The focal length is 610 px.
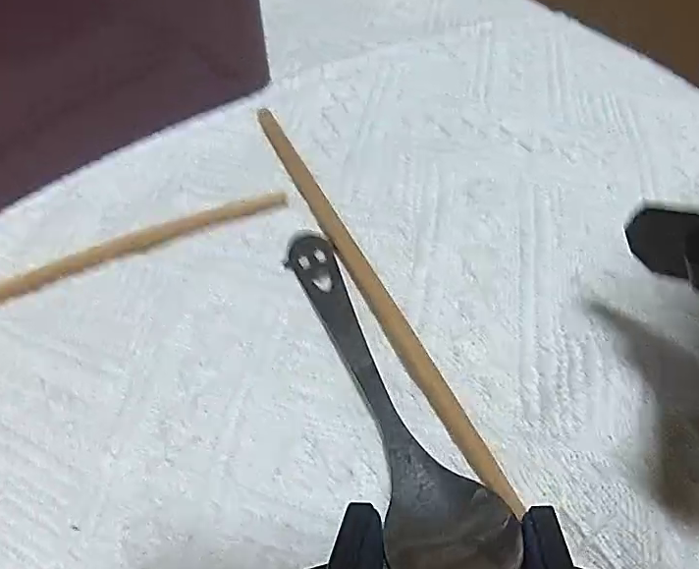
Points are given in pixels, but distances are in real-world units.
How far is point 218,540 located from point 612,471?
0.098m

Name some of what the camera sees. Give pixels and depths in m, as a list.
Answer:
- spoon (392, 415): 0.152 m

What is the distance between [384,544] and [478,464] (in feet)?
0.105

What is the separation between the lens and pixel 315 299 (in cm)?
18.4

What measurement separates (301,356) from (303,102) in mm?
144

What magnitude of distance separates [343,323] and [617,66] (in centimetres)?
21.0

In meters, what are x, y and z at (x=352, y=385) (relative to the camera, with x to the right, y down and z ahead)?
(0.001, 0.027, 0.160)

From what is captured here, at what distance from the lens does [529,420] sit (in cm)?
14.6

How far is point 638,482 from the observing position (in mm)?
129

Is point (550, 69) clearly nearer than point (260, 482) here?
No

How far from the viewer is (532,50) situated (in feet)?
0.950

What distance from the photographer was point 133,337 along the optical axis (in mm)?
184

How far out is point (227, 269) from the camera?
198 millimetres

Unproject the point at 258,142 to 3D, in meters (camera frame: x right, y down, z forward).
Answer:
(-0.039, -0.061, 0.251)

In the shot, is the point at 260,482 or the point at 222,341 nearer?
the point at 260,482

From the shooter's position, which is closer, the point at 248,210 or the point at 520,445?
the point at 520,445

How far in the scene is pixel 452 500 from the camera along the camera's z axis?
12.9 cm

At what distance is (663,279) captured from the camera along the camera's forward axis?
17.3 centimetres
